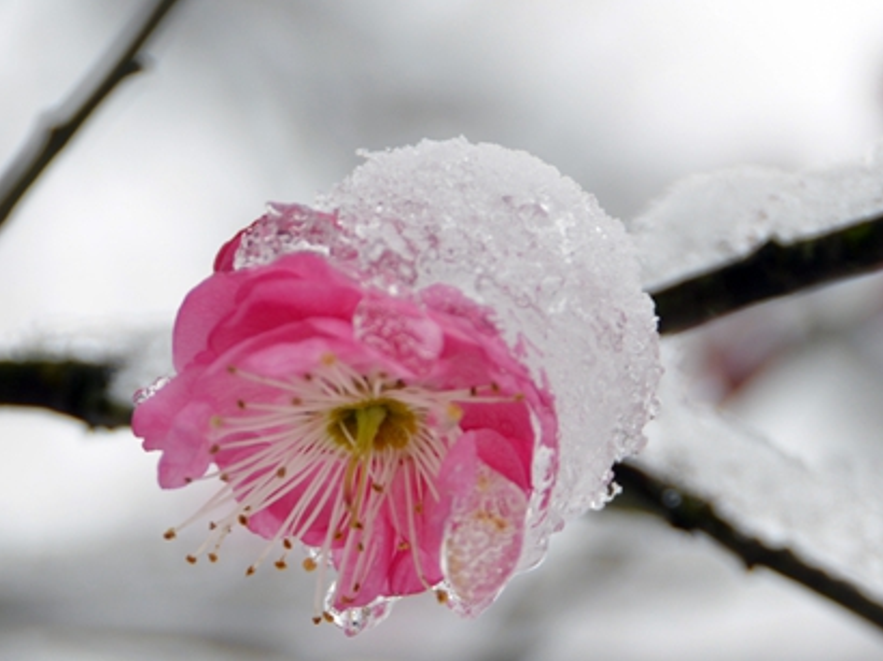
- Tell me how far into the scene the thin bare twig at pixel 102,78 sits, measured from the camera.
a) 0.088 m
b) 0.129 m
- b)
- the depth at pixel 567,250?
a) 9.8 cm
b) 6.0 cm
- a)
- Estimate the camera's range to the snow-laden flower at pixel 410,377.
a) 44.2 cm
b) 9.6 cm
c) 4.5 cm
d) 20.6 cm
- b)
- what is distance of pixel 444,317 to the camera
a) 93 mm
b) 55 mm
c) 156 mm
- a)
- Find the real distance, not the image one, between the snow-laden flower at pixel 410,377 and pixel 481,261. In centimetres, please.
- 0.7 cm.
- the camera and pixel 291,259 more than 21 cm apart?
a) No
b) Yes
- a)
